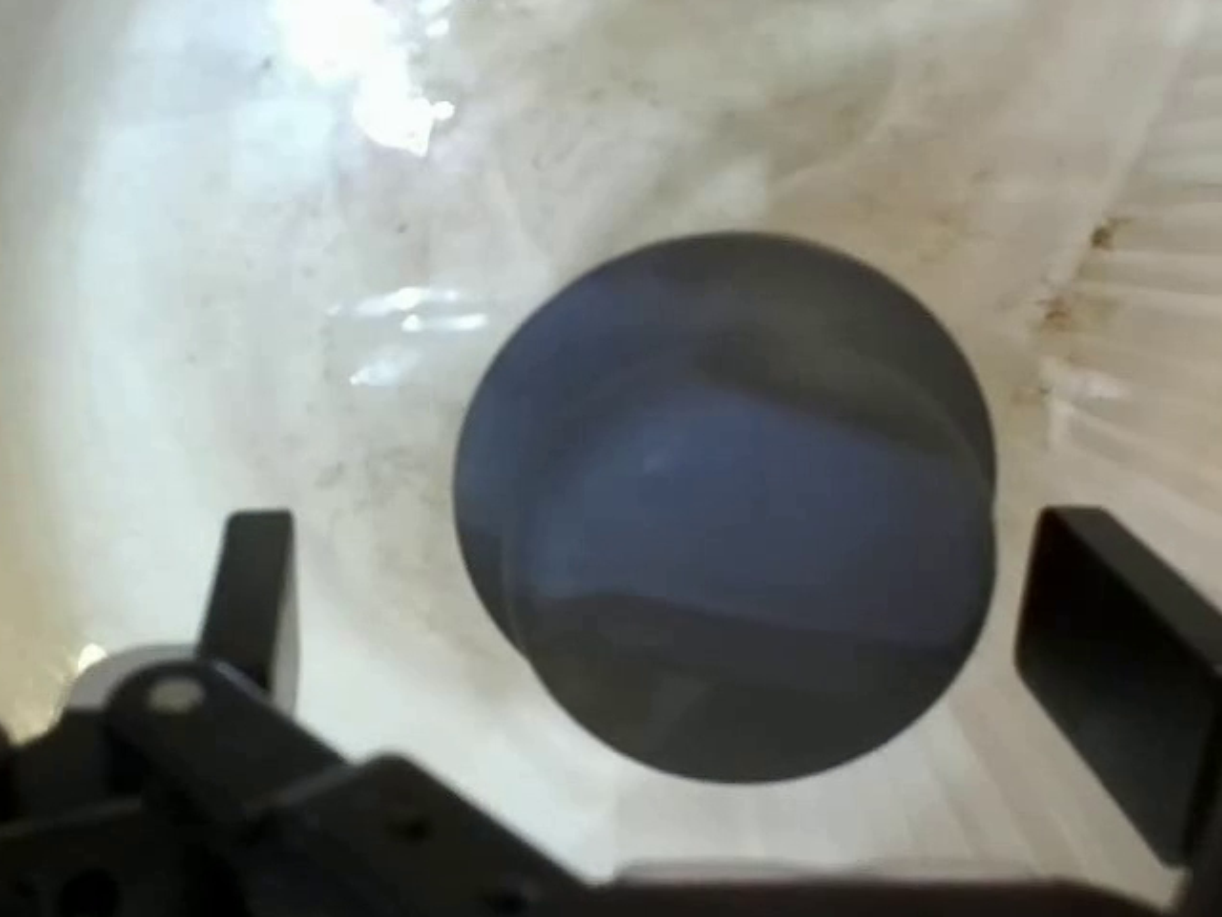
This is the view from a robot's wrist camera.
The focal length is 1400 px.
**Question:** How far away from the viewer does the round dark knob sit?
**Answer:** Roughly 14.7 centimetres.

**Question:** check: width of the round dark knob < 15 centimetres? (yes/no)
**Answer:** Yes.

